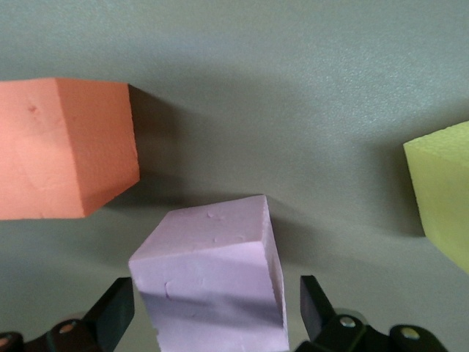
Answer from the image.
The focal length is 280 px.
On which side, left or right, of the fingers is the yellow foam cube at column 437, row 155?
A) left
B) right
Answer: B) right
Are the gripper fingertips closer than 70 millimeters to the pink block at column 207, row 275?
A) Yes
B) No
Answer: A) Yes
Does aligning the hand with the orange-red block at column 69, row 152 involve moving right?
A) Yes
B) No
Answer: B) No
